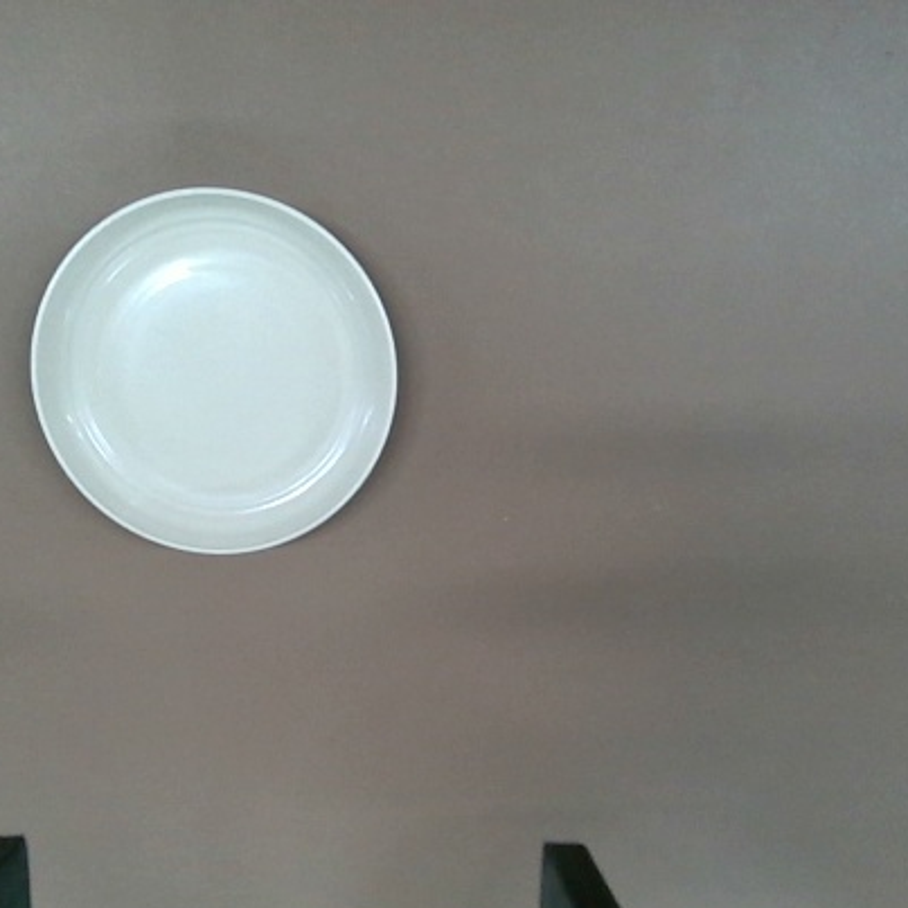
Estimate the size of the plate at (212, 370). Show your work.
Actual size ~ 19.9 cm
Edge pixels: (214, 190), (214, 553)
Size in pixels = 553 - 190 = 363 px
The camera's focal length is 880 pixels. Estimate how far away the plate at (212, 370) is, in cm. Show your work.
Depth = focal length * actual size / size in pixels = 880 * 19.9 / 363 = 48.2 cm
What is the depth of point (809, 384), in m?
0.510
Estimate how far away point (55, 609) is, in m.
0.544
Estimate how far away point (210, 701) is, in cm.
56.8
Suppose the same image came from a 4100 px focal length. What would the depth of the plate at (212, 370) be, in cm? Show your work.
Depth = focal length * actual size / size in pixels = 4100 * 19.9 / 363 = 224.8 cm
